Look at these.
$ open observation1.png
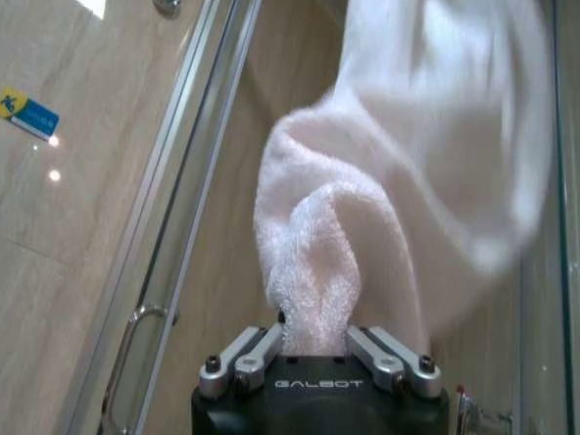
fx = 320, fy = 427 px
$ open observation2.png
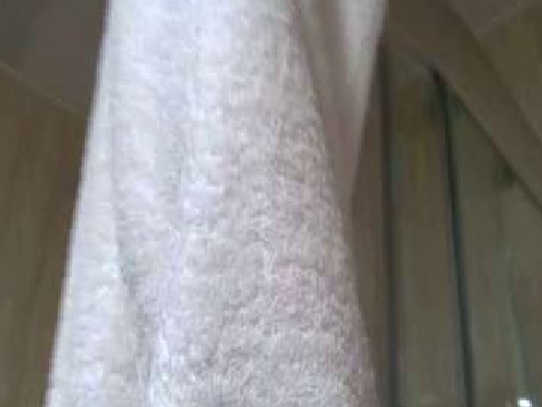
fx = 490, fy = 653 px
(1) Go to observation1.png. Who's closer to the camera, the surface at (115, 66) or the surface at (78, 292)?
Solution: surface at (78, 292)
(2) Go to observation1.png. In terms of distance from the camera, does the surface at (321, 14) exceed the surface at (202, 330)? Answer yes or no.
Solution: yes
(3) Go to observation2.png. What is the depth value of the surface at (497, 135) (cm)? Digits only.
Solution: 50.1
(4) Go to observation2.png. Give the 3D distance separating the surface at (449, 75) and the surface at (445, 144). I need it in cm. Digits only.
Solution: 4.7
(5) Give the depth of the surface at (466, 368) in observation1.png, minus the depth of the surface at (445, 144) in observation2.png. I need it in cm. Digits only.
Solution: 49.6
